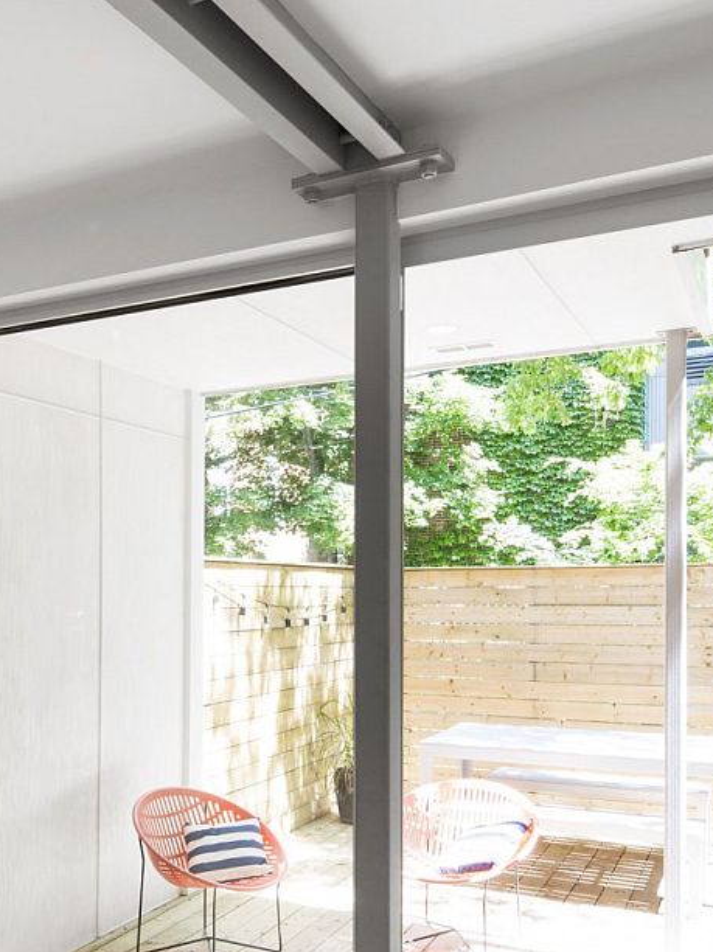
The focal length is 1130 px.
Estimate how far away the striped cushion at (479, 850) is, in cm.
283.2
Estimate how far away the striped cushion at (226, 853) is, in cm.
258.6
